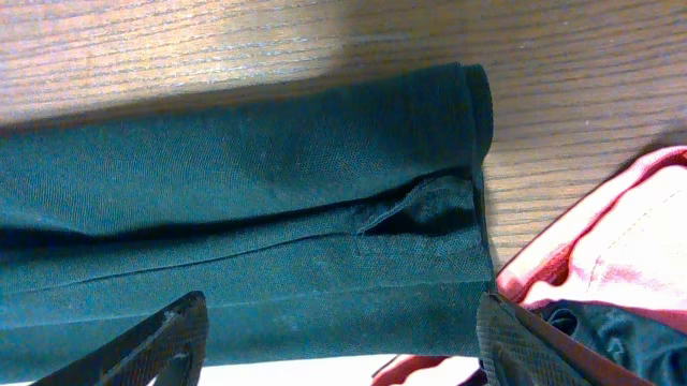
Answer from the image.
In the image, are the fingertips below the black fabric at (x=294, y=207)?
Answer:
yes
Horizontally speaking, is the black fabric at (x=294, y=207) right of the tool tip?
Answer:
no
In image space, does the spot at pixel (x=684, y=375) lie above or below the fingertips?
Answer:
below
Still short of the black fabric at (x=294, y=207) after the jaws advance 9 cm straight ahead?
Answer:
no
